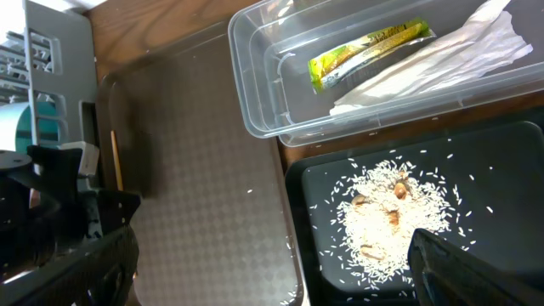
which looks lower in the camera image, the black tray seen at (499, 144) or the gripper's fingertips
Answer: the gripper's fingertips
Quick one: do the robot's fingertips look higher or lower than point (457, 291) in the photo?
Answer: higher
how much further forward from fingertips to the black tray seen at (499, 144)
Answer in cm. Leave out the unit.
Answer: 19
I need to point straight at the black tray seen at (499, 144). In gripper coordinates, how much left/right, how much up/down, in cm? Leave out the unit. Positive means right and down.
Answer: +23, +4
